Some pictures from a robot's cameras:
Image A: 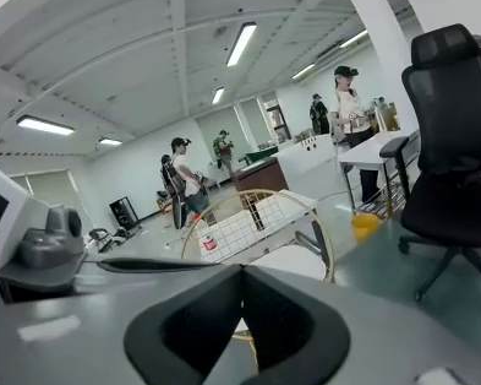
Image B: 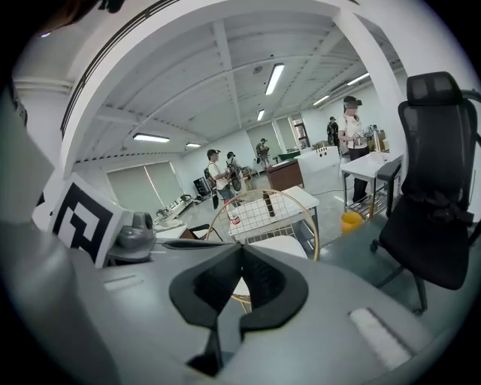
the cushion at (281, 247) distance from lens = 0.50 metres
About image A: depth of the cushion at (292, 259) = 0.64 metres
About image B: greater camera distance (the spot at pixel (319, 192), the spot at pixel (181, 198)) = the spot at pixel (181, 198)
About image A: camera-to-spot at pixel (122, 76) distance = 2.18 metres
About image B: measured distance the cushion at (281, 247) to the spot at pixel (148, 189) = 4.79 metres
